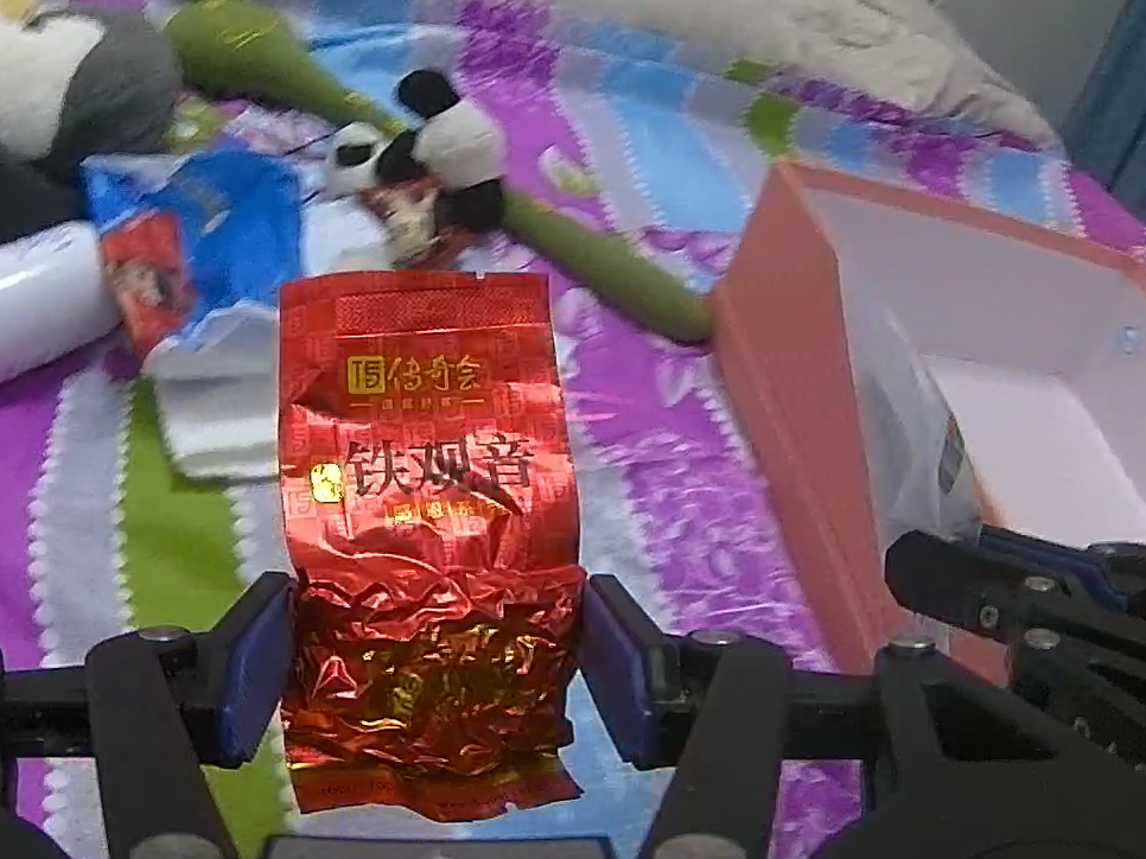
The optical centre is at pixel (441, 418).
**Where in 3D space is the red foil tea packet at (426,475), relative to the camera? Use the camera axes x right, y up, z forward and give the answer in cm.**
(-0.3, -1.5, 15.7)

